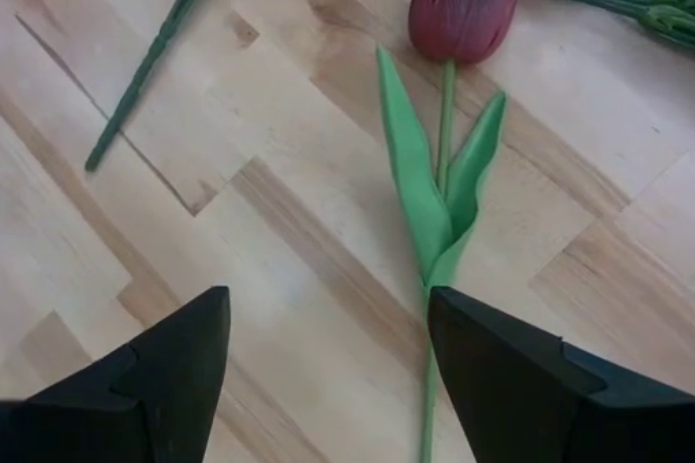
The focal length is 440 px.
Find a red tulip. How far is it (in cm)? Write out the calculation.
Position in the image: (459, 19)
Edge pixels: (408, 27), (507, 27)
Apparent size = 507 - 408 = 99 px
Actual size: about 3.9 cm
Distance = focal length * actual size / apparent size = 440 * 3.9 / 99 = 17.3 cm
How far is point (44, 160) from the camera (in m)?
0.236
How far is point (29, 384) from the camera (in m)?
0.225
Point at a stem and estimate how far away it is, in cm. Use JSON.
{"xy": [447, 101], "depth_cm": 19.3}
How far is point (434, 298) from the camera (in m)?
0.103
